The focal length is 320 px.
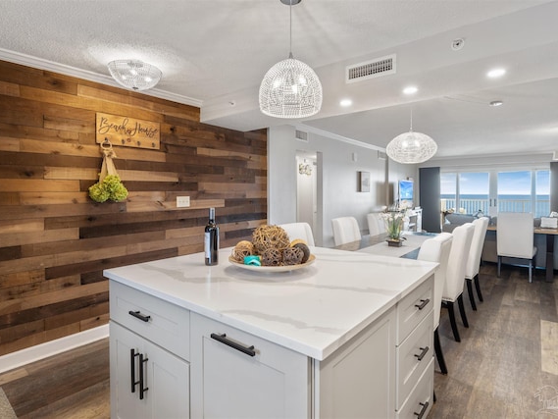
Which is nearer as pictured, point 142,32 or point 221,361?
point 221,361

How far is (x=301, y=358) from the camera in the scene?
83 cm

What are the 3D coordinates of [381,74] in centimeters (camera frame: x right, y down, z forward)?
(76, -100, 236)

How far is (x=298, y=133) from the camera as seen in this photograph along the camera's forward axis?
5.03 meters

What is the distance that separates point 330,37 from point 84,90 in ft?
6.98

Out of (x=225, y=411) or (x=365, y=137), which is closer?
(x=225, y=411)

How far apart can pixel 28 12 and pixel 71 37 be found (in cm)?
30

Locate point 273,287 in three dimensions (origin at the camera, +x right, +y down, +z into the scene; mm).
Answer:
(-24, 313, 1286)

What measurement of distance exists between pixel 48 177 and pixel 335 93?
8.01ft

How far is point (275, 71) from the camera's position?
171cm

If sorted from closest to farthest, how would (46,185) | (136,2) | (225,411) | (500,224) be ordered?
(225,411)
(136,2)
(46,185)
(500,224)

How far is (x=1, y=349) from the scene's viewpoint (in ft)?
7.70

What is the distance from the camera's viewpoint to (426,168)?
972 cm

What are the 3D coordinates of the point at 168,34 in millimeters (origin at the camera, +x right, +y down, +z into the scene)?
(-744, -1171, 2127)

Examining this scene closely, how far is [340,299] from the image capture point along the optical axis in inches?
44.4

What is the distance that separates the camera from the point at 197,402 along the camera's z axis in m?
1.10

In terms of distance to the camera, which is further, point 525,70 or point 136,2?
point 525,70

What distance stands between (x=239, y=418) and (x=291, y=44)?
2243 mm

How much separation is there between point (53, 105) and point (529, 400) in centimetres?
397

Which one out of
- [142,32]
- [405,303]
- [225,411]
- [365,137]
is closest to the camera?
[225,411]

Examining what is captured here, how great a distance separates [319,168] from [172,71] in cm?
335

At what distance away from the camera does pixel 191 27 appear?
2047 millimetres

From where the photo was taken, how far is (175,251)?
136 inches
